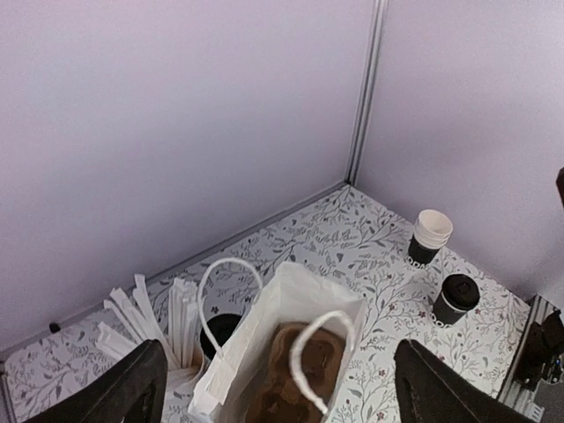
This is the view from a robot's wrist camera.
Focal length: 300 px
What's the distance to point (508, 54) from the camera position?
494 mm.
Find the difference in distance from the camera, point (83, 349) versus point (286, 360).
75 mm.
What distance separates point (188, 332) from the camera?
376 mm.
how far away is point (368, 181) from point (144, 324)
830 mm.
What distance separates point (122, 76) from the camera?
406 mm.
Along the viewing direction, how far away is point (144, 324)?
361 mm.
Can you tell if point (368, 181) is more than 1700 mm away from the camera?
Nope.
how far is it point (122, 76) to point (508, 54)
800 mm.
